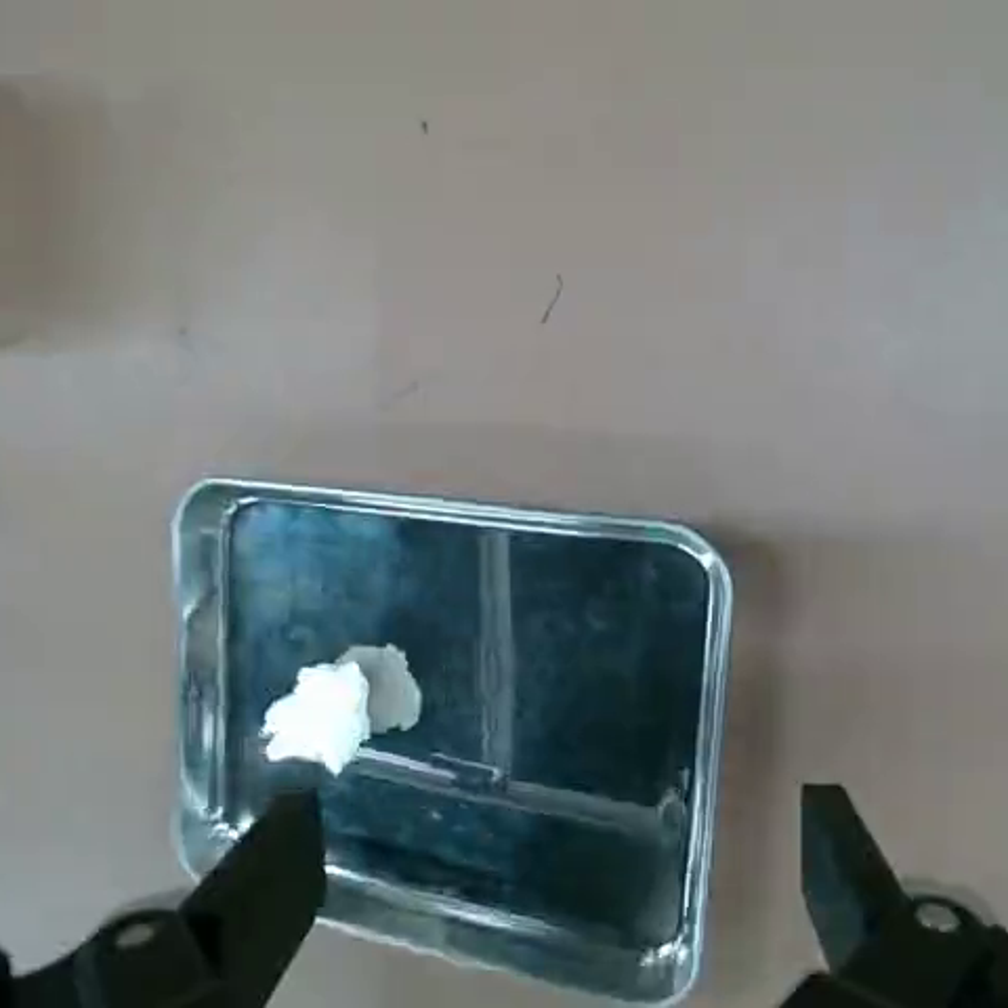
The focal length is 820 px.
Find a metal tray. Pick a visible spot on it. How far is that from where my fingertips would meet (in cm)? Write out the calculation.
Where the fingertips would meet: at (569, 792), depth ~ 15.6 cm
Metal tray: at (530, 830), depth ~ 34.8 cm
Ahead = object depth - fingertip depth = 34.8 - 15.6 = 19.2 cm
Right of the fingertips ~ -2.7 cm
Down from the fingertips ~ 8.4 cm
Distance = sqrt(ahead**2 + right**2 + down**2) = sqrt(19.2**2 + (-2.7)**2 + 8.4**2) = 21.1 cm
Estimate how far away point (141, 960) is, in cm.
9.1
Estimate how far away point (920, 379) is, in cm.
29.5
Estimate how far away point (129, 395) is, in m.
0.412
